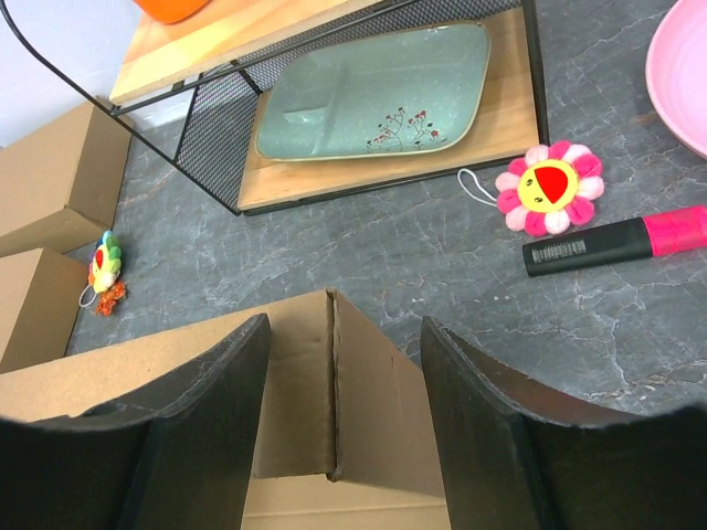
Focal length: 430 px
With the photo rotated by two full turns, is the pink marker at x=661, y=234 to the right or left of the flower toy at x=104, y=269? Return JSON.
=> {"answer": "right"}
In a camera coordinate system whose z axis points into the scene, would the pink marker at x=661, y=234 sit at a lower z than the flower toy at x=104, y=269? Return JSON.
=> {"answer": "yes"}
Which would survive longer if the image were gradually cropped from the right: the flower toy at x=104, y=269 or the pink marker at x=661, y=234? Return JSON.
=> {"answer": "the flower toy"}
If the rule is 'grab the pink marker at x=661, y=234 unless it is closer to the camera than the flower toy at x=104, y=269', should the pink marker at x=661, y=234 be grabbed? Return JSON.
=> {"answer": "no"}
